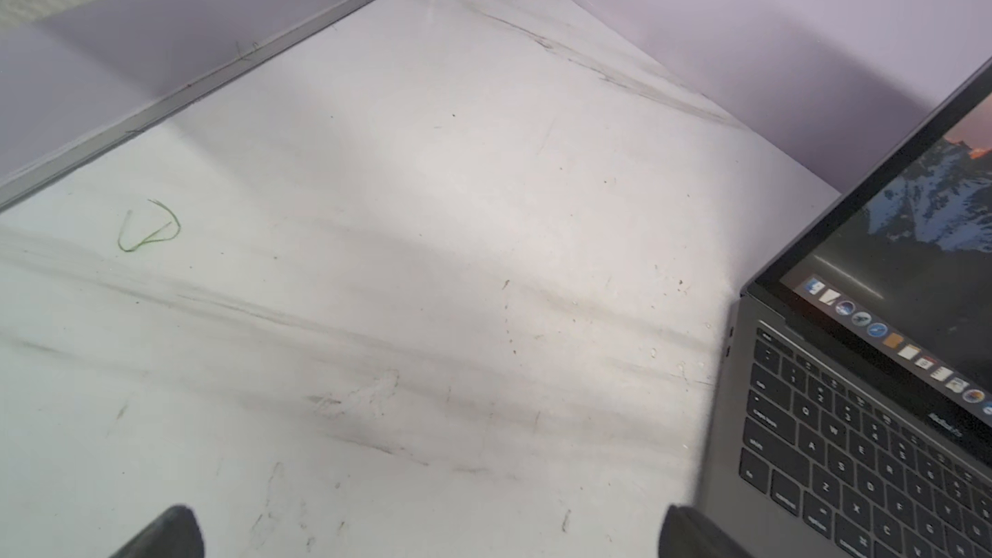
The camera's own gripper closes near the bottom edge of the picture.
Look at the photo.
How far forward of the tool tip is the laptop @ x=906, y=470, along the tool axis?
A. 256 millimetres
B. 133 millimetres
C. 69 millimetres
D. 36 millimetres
B.
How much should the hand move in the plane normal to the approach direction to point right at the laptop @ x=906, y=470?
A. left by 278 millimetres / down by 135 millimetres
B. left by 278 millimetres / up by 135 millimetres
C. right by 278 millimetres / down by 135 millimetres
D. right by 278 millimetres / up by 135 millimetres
C.
